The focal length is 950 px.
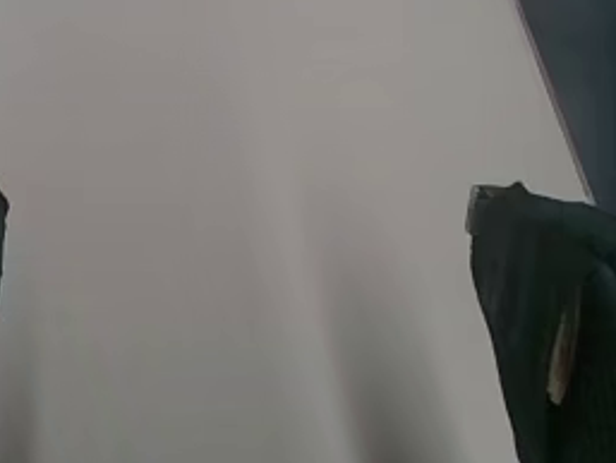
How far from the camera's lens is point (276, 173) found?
0.181m

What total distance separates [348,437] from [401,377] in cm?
1.3

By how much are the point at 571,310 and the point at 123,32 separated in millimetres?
141

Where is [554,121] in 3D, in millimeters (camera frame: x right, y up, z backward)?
(47, 22, -190)

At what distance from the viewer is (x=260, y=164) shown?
182 millimetres

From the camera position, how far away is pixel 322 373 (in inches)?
6.22

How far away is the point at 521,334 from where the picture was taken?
9.5 centimetres

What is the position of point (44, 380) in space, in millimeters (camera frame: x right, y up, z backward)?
(-43, -25, -154)

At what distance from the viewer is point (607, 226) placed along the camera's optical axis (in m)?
0.086

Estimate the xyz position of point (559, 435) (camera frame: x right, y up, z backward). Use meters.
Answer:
(0.021, -0.017, -0.086)

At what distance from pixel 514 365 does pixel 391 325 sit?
0.066 m

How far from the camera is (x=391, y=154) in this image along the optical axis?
0.184 metres

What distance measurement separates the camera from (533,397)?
0.092 meters

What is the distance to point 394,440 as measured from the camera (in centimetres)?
15.2

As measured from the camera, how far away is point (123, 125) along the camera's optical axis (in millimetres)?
186
